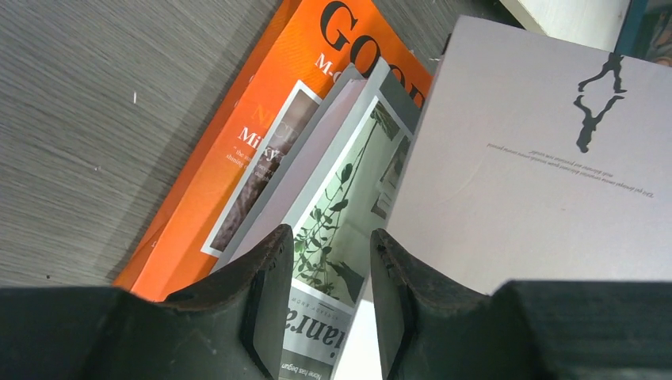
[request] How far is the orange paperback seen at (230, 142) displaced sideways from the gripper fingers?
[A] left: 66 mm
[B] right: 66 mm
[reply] [A]
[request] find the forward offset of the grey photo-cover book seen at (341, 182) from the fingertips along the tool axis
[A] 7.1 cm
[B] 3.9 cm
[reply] [A]
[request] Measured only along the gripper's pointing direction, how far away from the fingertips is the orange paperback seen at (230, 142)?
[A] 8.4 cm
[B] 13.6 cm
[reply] [A]
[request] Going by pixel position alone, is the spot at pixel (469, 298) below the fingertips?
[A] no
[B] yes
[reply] [B]
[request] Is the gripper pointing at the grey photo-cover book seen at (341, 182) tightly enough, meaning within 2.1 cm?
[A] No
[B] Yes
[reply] [A]
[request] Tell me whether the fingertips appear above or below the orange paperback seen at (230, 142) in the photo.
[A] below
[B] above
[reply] [A]
